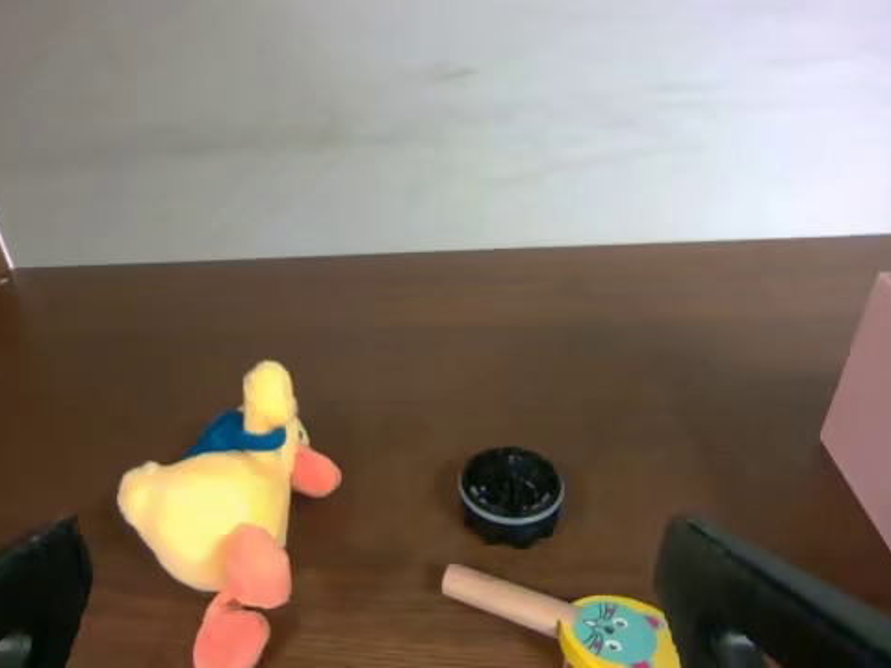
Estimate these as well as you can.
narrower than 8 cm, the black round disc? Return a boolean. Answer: true
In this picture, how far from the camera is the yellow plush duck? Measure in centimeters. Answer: 26.7 cm
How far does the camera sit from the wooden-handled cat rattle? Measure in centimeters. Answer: 24.2 cm
